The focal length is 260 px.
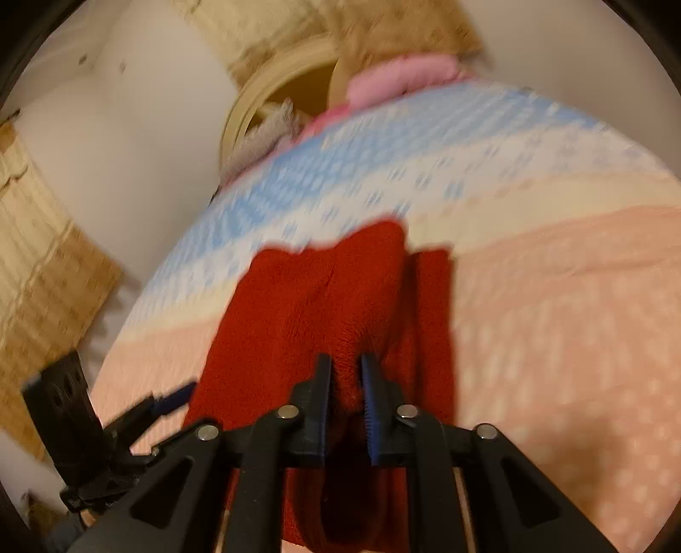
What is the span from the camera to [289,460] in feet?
0.219

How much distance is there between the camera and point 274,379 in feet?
0.569

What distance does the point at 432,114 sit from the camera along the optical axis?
50.7 centimetres

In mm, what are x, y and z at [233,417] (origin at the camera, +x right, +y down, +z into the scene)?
(-83, 94, 170)

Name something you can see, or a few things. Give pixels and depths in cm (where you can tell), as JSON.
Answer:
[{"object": "woven mat", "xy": [38, 264]}, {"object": "red garment", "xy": [298, 306], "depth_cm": 19.3}]

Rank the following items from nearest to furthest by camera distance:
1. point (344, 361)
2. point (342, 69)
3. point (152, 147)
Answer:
point (344, 361) → point (342, 69) → point (152, 147)

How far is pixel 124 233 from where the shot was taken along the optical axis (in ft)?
4.633

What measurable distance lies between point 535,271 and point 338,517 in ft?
0.679

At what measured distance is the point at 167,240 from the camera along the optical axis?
69.87 inches

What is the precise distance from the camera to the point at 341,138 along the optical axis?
0.707m

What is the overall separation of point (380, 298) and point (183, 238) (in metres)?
1.224

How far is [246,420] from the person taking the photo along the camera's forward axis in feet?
0.542

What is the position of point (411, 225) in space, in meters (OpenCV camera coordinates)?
(0.073, -0.072, 0.265)

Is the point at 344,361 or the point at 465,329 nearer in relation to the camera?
the point at 344,361

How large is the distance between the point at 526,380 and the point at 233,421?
0.651 ft

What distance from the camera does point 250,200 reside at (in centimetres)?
70.9

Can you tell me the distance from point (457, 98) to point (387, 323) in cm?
75.8

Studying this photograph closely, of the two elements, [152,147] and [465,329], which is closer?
[465,329]
